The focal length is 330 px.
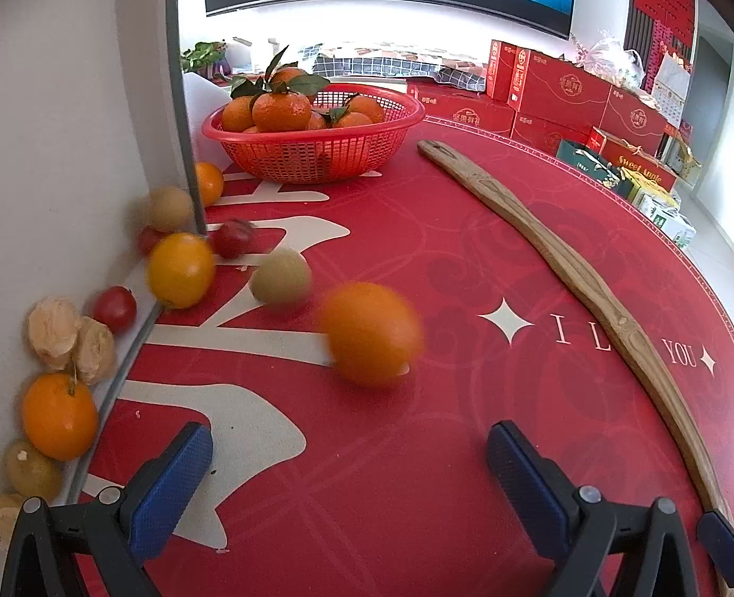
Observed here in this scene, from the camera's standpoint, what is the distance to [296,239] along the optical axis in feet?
0.586

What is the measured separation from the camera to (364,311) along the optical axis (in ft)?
0.339

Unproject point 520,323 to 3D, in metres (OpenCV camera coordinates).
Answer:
(0.074, 0.011, 0.145)

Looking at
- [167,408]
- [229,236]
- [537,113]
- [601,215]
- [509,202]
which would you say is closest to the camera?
[167,408]

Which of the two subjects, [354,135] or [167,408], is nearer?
[167,408]

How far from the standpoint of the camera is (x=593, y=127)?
969 millimetres

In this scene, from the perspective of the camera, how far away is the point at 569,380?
125mm

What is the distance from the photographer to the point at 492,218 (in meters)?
0.204

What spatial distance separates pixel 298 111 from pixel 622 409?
25.2cm

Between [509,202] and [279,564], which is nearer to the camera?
[279,564]

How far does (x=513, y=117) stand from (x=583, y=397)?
129.5 centimetres

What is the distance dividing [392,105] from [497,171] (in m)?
0.107

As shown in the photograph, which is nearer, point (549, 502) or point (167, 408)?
point (549, 502)

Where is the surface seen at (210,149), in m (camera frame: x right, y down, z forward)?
(-0.116, -0.117, 0.211)

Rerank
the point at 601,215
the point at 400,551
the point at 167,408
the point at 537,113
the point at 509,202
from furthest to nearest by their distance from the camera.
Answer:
1. the point at 537,113
2. the point at 601,215
3. the point at 509,202
4. the point at 167,408
5. the point at 400,551

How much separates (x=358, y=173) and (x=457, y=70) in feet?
4.463

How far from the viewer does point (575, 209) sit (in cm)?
23.2

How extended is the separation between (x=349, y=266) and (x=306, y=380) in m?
0.066

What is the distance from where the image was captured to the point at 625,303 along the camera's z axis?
162 millimetres

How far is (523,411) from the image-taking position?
115 mm

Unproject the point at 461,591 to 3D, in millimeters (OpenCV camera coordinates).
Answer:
(33, 93, 70)

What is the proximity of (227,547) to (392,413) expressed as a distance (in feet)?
0.253

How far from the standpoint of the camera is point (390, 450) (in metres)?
0.104
